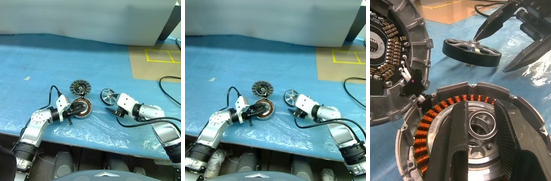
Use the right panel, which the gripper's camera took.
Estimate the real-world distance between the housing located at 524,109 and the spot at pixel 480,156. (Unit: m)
0.048 m.
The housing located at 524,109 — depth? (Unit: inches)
4.3 in.
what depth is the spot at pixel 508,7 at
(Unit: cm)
19.7 cm.
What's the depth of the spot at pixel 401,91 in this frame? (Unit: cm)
10.0 cm.
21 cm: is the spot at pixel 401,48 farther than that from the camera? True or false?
False.
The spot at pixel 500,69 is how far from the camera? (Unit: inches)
8.4 in.
